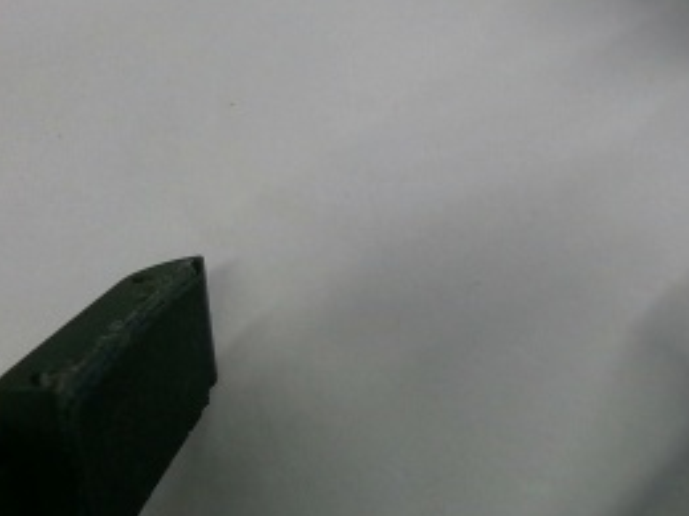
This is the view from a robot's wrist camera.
Operator: So how far away from us is point x=507, y=41 in this picture? Give it in cm. No need to be exact. Just the number.
Robot: 13
Operator: Give me the range from the camera to point x=446, y=477. Give it in cm. No need to be exact. Just the number.
Robot: 9
Operator: Find out if point x=663, y=347 is farther than 20 centimetres from the camera
Answer yes or no.
Robot: No
Operator: Can you tell how far point x=64, y=112 is from the camera? Give it in cm. No need to be exact. Just the number.
Robot: 13
